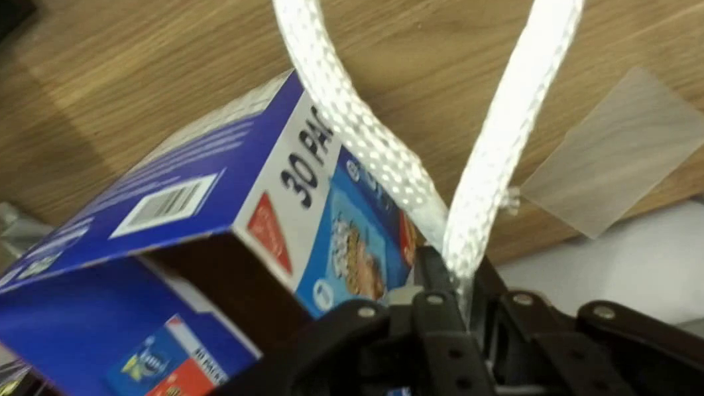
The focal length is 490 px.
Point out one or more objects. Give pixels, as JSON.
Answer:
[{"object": "white ropes", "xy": [517, 105]}]

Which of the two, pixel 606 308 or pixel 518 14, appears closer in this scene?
pixel 606 308

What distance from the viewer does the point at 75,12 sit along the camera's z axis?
1.266ft

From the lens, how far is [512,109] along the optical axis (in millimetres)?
140

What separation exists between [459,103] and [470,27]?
5.9cm

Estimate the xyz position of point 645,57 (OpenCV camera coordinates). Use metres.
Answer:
(0.219, -0.105, 0.361)

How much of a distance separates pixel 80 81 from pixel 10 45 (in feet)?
0.19

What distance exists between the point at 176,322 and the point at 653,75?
383mm

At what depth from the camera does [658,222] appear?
1.435 ft

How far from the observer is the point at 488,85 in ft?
1.26

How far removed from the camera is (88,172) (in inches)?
18.12

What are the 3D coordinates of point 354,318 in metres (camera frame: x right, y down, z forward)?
(0.001, 0.029, 0.116)

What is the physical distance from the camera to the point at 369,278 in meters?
0.27

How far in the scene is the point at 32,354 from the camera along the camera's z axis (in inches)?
10.08

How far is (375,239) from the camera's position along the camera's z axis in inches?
11.63

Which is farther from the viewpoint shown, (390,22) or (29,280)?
(390,22)

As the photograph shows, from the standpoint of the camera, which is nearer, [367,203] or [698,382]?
[698,382]

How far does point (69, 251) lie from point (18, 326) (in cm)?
5.9
